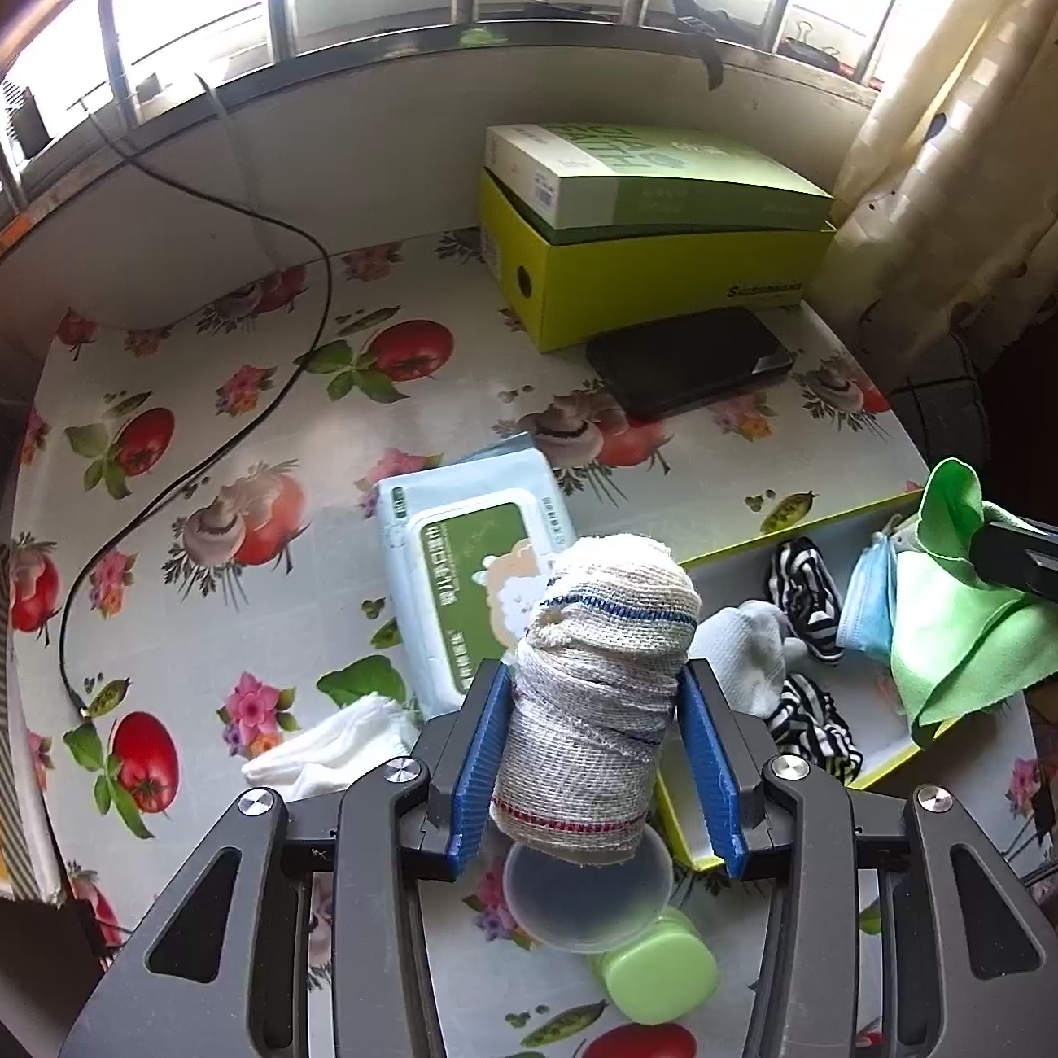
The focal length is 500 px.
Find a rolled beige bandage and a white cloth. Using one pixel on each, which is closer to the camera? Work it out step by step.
Rolled beige bandage: pixel (601, 652), depth ≈ 10.7 cm
White cloth: pixel (331, 749), depth ≈ 20.2 cm
Comparison: 10.7 < 20.2
Closer: rolled beige bandage
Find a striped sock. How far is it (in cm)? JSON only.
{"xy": [803, 586], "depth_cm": 27.0}
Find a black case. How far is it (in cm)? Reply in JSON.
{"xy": [689, 358], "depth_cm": 35.8}
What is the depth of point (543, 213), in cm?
25.6
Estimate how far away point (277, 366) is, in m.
0.326
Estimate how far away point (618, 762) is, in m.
0.103
